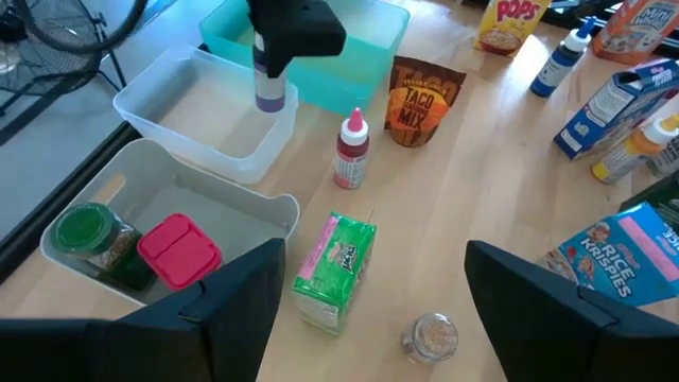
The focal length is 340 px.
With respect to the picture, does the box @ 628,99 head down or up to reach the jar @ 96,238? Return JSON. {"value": "down"}
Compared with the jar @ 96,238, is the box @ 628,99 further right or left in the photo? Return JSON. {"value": "right"}
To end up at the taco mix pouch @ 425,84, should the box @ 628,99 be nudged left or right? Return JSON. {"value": "left"}
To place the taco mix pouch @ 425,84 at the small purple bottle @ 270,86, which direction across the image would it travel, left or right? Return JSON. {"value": "left"}
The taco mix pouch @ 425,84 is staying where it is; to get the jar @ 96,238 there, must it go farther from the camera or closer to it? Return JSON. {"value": "farther"}
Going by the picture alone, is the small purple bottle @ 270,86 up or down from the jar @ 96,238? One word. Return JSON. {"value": "up"}
